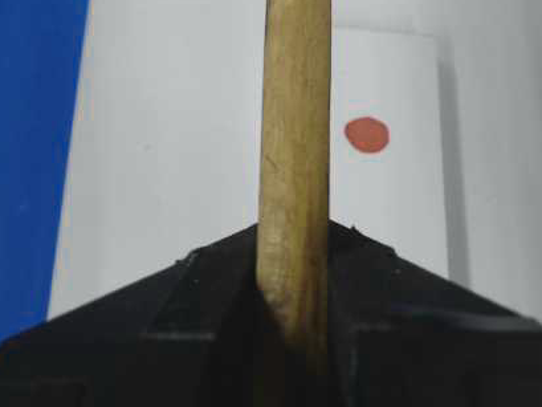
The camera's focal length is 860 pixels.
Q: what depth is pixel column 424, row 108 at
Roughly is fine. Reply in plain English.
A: Estimated at 346 mm.
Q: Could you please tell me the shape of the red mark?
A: Roughly round.
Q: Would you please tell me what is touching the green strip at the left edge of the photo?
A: The strip at the left edge is actually blue, not green, and a white surface appears right beside it.
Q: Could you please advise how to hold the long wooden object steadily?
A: Please close the gripper firmly around its shaft and keep it from twisting or slipping.
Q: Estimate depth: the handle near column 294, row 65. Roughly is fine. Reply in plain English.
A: Roughly 129 mm from the viewpoint.
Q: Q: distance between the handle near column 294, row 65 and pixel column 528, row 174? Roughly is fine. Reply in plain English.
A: About 244 mm apart.
